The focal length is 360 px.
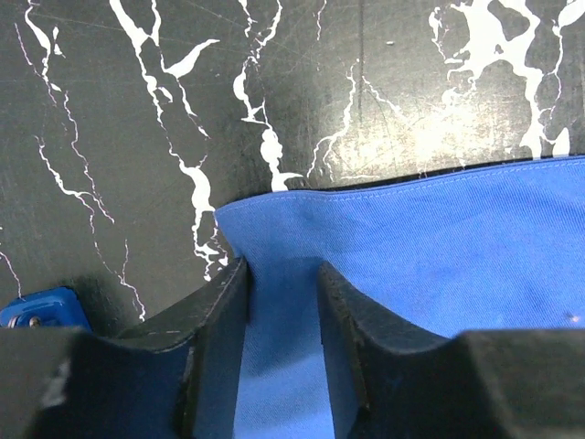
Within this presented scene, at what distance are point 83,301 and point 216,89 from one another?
0.360ft

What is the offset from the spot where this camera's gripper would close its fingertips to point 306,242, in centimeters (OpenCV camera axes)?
(1.0, -1.1, -0.9)

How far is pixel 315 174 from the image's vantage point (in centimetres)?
14.6

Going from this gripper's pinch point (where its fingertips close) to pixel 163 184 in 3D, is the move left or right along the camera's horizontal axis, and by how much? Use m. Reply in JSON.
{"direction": "left", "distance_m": 0.049}

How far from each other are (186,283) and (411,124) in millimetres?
114

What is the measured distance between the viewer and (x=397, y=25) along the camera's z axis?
5.26 inches

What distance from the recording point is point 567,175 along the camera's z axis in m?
0.13

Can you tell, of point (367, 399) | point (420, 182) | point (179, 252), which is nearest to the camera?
point (367, 399)

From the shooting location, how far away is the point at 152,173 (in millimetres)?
147

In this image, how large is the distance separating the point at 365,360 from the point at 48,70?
157mm

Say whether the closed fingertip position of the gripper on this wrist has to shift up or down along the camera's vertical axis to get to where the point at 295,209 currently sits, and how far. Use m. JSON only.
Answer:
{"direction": "up", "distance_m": 0.023}

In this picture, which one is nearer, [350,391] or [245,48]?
[350,391]

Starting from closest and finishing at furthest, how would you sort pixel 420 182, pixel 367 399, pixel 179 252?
pixel 367 399
pixel 420 182
pixel 179 252

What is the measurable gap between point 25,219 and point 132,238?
0.05 metres

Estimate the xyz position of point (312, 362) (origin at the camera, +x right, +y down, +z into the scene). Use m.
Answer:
(0.011, 0.060, 0.152)

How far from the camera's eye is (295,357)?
151 millimetres

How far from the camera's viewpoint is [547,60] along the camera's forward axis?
0.442 feet

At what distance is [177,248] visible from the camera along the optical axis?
0.502 ft

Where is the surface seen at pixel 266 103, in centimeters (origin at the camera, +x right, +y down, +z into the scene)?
(-0.8, -4.6, 14.0)

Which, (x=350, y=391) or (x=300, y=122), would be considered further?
(x=300, y=122)

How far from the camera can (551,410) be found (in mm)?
30

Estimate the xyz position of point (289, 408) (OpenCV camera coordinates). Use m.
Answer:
(0.002, 0.081, 0.154)

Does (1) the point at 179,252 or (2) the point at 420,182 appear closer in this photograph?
(2) the point at 420,182

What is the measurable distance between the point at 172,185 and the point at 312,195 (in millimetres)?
58

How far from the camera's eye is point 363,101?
0.14 metres

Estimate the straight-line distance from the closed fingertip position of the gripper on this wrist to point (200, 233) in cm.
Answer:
3.7

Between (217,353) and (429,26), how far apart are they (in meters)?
0.14
